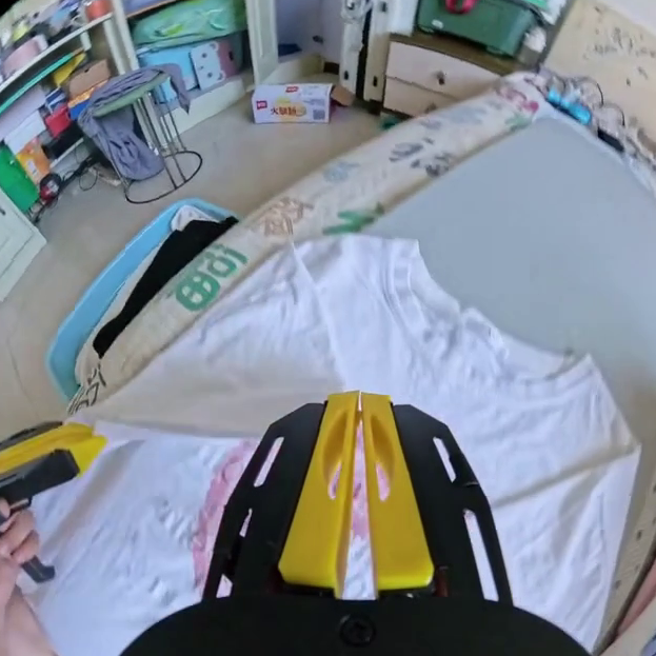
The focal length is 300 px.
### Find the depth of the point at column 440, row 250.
49.0 cm.

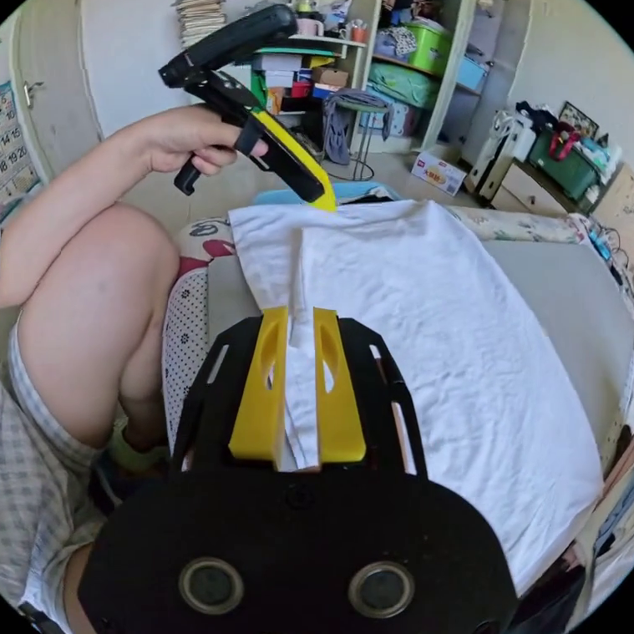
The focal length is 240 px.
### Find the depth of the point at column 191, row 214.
165.7 cm.

